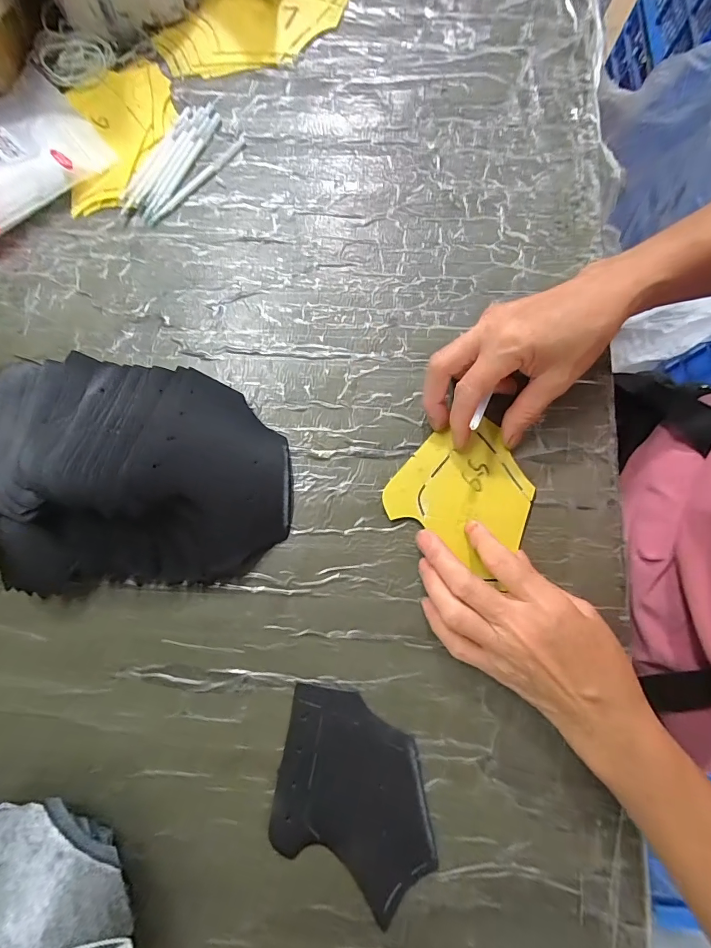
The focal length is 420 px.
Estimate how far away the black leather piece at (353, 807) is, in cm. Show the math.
Endpoints: (298, 683), (384, 931)
Real size ≈ 17.3 cm
Size in the image = √((384 − 298)² + (931 − 683)²) = 262 px
Distance = focal length × real size / size in the image = 420 × 17.3 / 262 = 27.7 cm
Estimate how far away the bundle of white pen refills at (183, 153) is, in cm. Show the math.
Endpoints: (220, 115), (123, 213)
Real size ≈ 12.0 cm
Size in the image = √((220 − 123)² + (213 − 115)²) = 138 px
Distance = focal length × real size / size in the image = 420 × 12.0 / 138 = 36.5 cm
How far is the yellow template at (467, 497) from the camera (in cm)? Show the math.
Endpoints: (412, 454), (518, 550)
Real size ≈ 10.6 cm
Size in the image = √((518 − 412)² + (550 − 454)²) = 143 px
Distance = focal length × real size / size in the image = 420 × 10.6 / 143 = 31.1 cm
